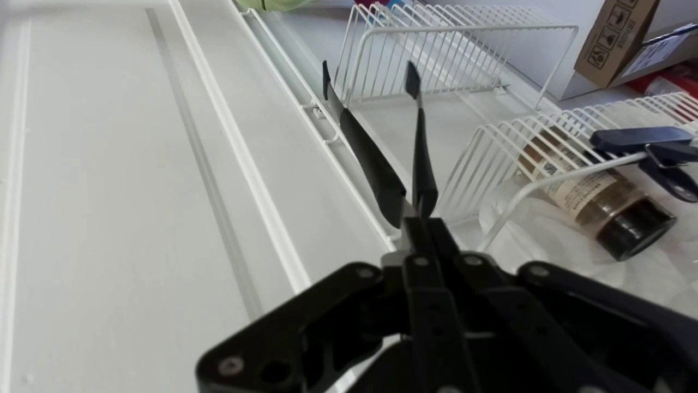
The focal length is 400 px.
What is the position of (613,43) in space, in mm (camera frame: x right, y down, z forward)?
(637, -379, 974)

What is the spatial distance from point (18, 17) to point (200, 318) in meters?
0.46

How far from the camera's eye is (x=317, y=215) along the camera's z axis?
1.111 feet

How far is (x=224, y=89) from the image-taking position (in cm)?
44.4

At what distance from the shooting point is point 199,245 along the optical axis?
0.30 meters

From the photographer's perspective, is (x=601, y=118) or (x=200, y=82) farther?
(x=200, y=82)

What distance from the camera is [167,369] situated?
0.776 ft

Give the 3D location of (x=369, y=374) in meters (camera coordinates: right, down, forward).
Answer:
(0.004, 0.037, 0.085)

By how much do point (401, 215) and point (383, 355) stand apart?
0.10 meters

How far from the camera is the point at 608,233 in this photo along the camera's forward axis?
0.867 feet

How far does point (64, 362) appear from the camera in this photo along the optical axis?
23.0 centimetres

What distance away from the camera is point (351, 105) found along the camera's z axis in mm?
469

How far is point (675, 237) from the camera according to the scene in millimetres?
305

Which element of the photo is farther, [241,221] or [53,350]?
[241,221]

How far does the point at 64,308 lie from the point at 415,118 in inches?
14.96

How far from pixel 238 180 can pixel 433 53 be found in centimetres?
37.9

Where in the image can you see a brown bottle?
(578, 185)
